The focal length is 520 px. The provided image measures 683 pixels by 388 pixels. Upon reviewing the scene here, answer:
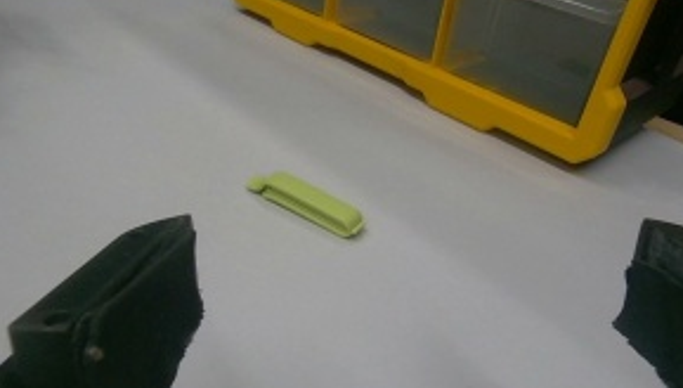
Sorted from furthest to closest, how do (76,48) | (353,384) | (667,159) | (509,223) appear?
(76,48) > (667,159) > (509,223) > (353,384)

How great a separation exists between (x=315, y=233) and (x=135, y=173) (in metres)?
0.10

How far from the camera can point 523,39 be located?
33.0cm

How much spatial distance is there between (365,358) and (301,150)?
0.514 feet

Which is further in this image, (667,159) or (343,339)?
(667,159)

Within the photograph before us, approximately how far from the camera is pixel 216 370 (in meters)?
0.18

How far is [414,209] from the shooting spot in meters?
0.27

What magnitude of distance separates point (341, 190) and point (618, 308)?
0.481 feet

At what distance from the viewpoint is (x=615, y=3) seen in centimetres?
27.7

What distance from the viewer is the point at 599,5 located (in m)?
0.28

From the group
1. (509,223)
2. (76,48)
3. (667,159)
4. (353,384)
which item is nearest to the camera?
(353,384)

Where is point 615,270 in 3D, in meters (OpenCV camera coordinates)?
(0.135, 0.038, 0.247)

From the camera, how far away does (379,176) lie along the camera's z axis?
29.9 centimetres

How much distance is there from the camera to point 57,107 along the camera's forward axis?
0.33m

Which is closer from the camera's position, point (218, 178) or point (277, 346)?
point (277, 346)

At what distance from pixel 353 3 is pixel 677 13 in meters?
0.23

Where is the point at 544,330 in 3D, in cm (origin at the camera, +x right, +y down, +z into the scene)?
(8.5, 5.7, 20.9)

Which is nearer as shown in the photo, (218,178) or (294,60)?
(218,178)

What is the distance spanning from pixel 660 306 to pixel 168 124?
295 mm

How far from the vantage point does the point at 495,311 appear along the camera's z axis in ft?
0.71

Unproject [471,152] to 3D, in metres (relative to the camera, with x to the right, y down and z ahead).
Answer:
(0.086, -0.027, 0.337)

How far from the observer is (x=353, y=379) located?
179 mm

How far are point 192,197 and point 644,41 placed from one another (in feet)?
0.86
